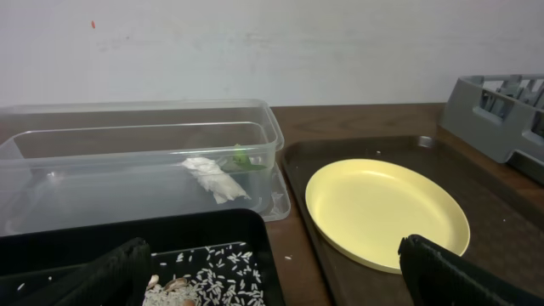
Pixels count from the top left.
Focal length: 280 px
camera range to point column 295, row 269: 27.3 cm
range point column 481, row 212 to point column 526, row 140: 16.4 cm
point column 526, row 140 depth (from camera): 41.7 cm
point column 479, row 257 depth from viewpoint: 29.4 cm
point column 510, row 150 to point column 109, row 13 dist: 71.0 cm
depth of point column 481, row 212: 35.4 cm
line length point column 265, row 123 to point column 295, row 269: 17.1 cm
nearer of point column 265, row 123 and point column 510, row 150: point column 265, row 123
